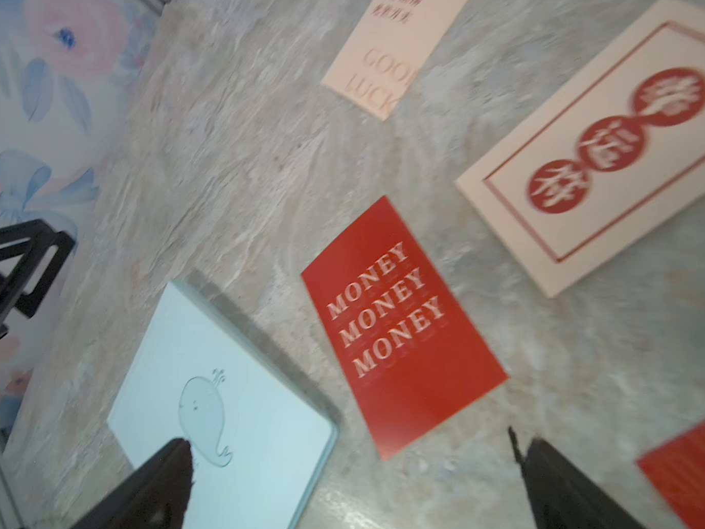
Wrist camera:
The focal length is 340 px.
Query: Using a depth slice that isolates whichever of the pale blue album and the red-and-cream card at x=687, y=97 is nearer, would the slice contain the red-and-cream card at x=687, y=97?
Options: yes | no
Result: yes
Query: Rotate the picture so its right edge becomes the top. Is the red card at x=417, y=359 now above or below the pale blue album?
Options: below | above
Result: above
Query: Viewing this photo upside down, on which side of the pale blue album does the red card at x=417, y=359 appear: right or left?
Options: right | left
Result: left
